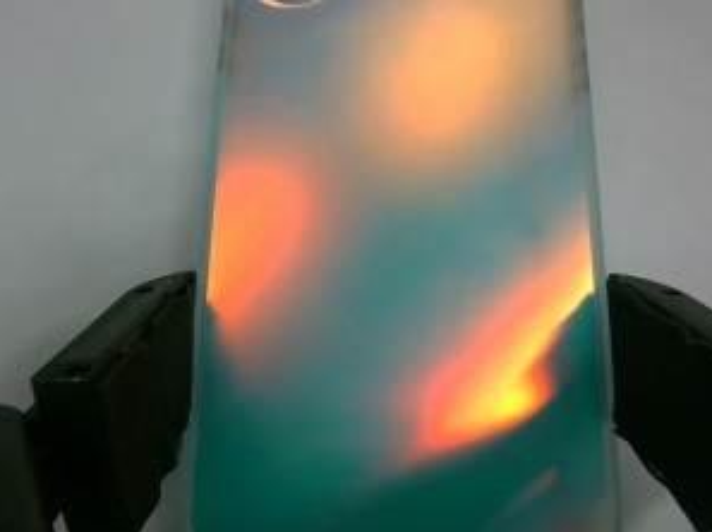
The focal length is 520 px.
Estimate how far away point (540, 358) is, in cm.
8.2
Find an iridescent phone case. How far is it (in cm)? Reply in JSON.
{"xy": [396, 442], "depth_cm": 7.9}
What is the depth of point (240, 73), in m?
0.094
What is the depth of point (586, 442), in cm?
8.0
